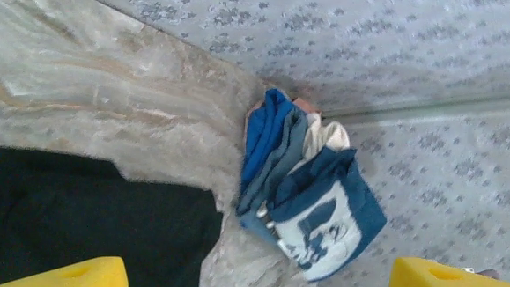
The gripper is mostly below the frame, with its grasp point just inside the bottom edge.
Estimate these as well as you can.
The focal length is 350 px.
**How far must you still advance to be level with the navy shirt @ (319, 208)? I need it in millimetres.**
364 mm

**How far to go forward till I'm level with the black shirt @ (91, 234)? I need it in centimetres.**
18.0 cm

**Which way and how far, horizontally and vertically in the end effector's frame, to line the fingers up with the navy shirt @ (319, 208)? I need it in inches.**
3.7 in right, 9.4 in down

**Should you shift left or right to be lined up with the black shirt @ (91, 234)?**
left

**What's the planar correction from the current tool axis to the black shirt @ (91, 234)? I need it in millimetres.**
152 mm left, 138 mm down

